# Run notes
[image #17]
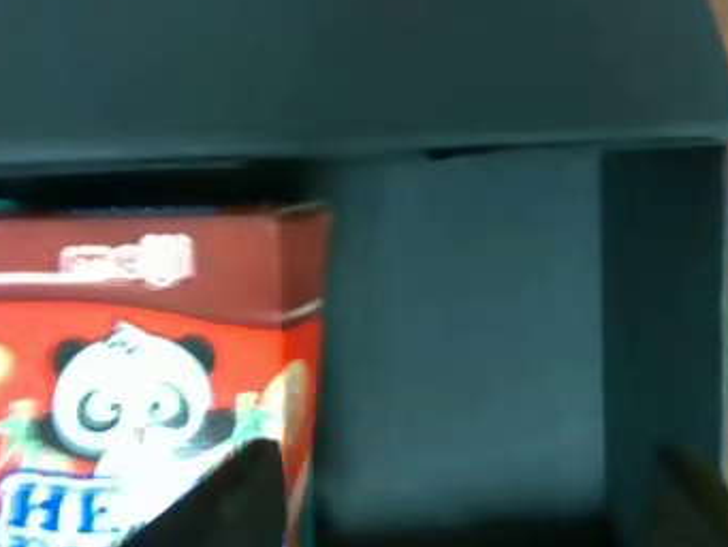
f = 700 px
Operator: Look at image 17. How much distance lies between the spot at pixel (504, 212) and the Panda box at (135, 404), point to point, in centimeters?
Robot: 13.8 centimeters
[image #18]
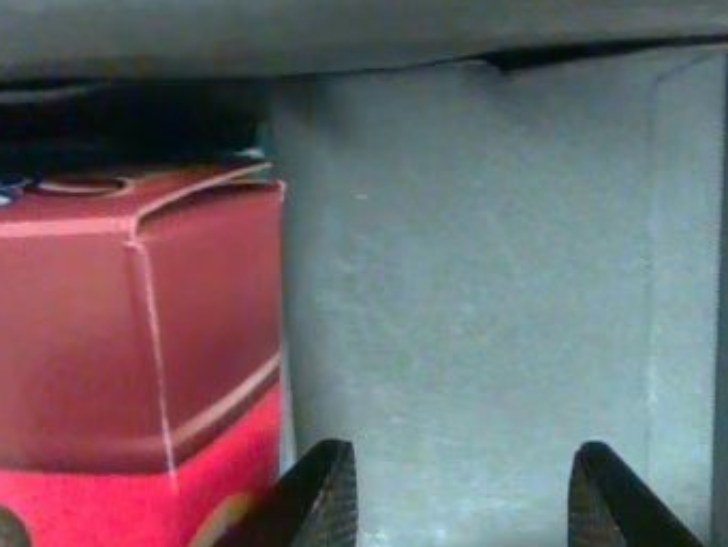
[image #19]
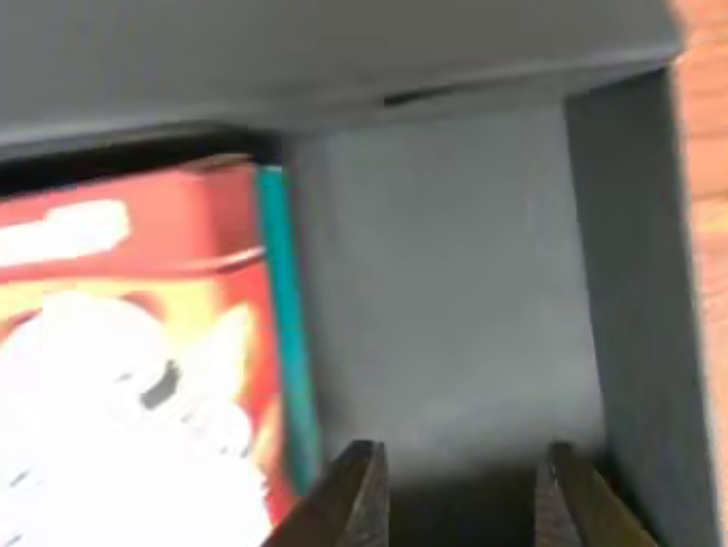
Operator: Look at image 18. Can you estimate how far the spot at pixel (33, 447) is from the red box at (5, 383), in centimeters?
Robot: 0.6 centimeters
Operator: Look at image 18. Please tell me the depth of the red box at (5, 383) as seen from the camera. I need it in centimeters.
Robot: 6.4 centimeters
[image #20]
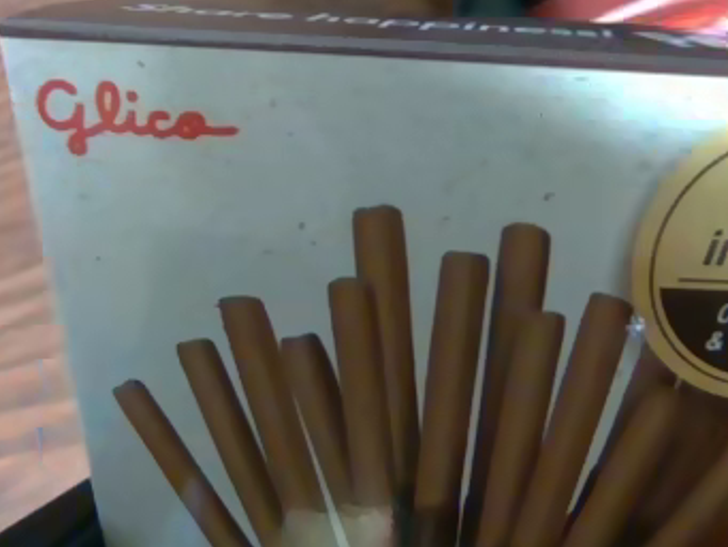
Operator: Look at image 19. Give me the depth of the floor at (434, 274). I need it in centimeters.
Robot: 25.0 centimeters
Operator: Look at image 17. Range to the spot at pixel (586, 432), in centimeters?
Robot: 25.5 centimeters
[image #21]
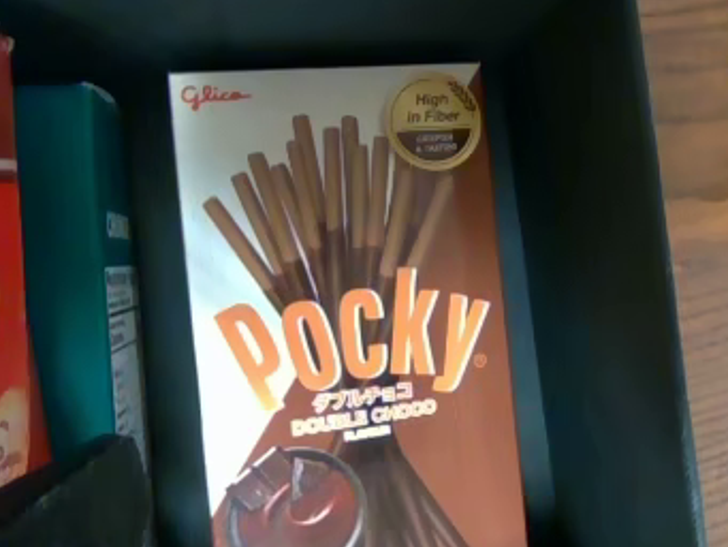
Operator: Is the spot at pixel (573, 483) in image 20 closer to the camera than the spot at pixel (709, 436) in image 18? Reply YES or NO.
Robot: YES
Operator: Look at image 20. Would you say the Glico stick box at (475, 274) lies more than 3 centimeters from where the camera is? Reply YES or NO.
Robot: YES
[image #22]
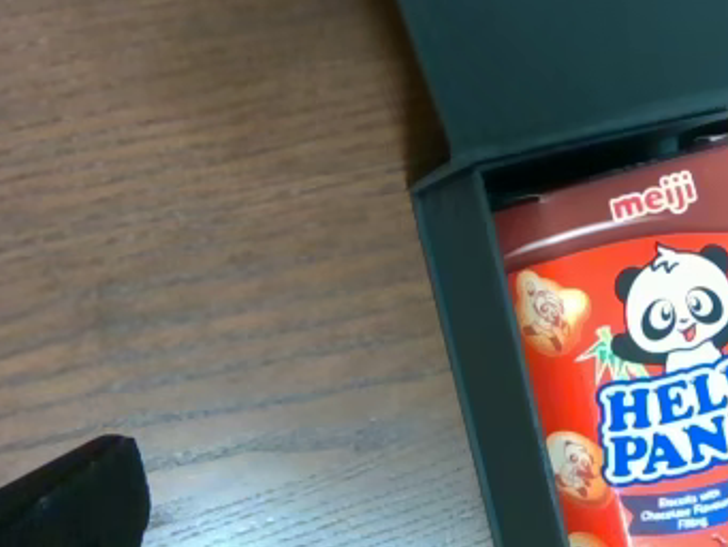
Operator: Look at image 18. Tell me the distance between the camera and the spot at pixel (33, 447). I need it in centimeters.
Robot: 6.6 centimeters
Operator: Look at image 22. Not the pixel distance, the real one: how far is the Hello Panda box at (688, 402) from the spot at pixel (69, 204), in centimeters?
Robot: 20.1 centimeters
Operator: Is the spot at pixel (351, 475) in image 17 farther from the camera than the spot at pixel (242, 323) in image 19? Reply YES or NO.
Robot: YES
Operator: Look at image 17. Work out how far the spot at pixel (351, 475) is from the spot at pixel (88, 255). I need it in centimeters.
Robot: 13.7 centimeters
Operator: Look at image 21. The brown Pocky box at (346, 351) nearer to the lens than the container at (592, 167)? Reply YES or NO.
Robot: NO
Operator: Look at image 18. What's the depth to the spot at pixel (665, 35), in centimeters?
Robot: 7.1 centimeters
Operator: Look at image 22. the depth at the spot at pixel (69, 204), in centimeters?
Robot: 24.2 centimeters
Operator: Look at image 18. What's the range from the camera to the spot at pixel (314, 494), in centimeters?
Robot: 7.8 centimeters
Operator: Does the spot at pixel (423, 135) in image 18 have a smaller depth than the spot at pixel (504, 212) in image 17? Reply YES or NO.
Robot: YES
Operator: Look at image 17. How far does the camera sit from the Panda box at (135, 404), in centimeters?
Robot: 15.1 centimeters
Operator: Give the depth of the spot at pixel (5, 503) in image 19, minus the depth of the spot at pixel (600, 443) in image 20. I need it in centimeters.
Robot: 9.7 centimeters
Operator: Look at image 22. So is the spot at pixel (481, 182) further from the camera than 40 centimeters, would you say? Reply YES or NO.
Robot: NO
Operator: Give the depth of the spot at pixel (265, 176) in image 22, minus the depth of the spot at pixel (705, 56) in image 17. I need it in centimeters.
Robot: 8.5 centimeters
